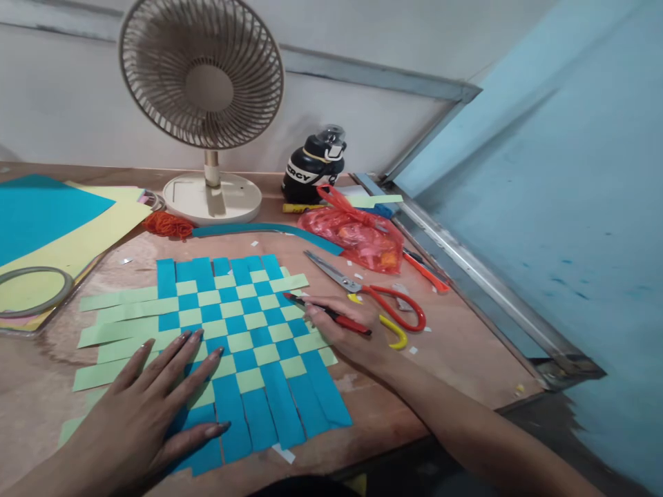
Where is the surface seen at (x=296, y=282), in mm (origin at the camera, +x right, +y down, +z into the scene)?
(-58, 74, 353)

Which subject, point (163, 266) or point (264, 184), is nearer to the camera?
point (163, 266)

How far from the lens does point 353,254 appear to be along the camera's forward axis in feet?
1.455

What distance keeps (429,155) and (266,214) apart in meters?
0.658

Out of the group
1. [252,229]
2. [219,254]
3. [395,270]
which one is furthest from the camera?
[395,270]

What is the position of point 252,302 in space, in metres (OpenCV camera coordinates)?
(-0.117, 0.108, 0.306)

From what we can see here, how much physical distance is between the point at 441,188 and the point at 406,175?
0.491 ft

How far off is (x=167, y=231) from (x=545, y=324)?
736 millimetres

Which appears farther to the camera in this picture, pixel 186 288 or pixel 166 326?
pixel 186 288

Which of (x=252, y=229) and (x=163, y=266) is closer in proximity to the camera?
(x=163, y=266)

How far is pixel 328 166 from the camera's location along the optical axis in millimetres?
405

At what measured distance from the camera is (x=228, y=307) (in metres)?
0.286

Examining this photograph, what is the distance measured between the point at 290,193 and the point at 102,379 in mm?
488

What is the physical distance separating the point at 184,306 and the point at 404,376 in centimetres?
28.8

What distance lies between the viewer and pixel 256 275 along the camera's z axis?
0.336 metres

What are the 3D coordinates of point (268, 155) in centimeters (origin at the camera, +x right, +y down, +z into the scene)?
(-15.1, -29.9, 49.9)

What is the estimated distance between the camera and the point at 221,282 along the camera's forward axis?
305 mm

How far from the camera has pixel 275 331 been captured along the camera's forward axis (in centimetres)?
29.2

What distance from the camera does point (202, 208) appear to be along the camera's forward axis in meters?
0.344

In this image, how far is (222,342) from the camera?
0.834 ft

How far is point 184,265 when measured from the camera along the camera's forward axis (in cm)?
29.4

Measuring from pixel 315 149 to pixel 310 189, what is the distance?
108mm

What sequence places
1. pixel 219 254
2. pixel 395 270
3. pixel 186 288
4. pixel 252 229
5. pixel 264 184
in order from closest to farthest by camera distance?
1. pixel 186 288
2. pixel 219 254
3. pixel 252 229
4. pixel 395 270
5. pixel 264 184
